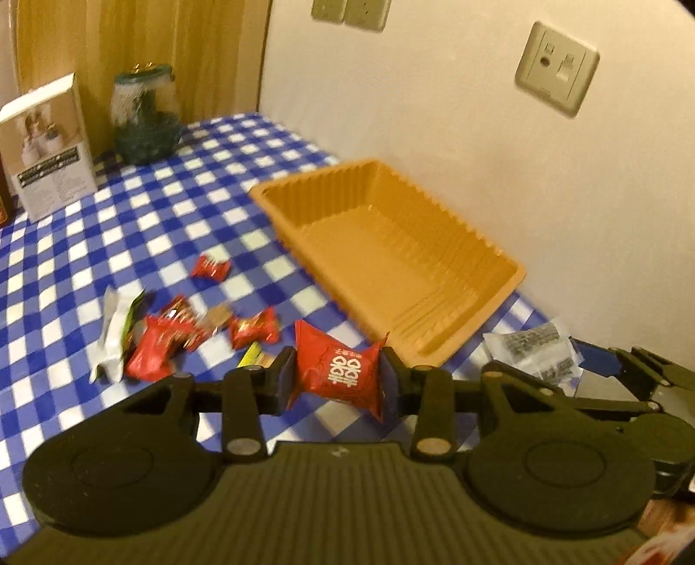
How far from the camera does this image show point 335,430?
0.248 metres

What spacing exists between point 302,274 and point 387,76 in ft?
1.053

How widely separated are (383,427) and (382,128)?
1.366 ft

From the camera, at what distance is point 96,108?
0.402 metres

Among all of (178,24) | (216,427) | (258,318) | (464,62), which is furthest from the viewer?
(178,24)

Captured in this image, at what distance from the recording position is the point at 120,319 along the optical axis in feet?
0.824

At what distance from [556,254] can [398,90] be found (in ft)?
1.041

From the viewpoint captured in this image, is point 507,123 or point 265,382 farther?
point 507,123

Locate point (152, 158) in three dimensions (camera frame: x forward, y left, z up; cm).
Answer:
(45.6, 31.2, 19.5)

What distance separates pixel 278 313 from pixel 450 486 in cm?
28.4

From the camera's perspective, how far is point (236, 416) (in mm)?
71

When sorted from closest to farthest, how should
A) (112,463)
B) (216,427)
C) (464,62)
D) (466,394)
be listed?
(112,463) < (466,394) < (216,427) < (464,62)

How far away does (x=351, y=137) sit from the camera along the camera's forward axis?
518 millimetres

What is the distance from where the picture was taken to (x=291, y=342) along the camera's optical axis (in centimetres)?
30.0

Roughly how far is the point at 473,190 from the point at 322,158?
0.903ft

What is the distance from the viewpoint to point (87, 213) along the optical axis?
363 millimetres

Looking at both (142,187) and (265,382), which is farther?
(142,187)

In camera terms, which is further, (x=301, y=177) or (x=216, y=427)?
(x=301, y=177)

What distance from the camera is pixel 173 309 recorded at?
0.925 ft

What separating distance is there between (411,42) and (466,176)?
0.208 m

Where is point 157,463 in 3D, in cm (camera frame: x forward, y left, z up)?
(4.9, 3.6, -3.8)

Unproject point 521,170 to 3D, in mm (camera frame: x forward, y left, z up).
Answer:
(338, -225, 128)

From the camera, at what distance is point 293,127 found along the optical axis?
2.006ft
